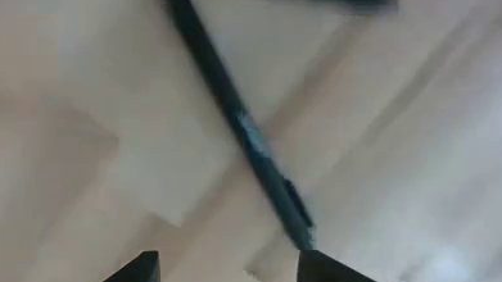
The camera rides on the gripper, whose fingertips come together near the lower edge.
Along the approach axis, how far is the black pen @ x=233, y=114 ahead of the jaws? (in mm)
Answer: 90
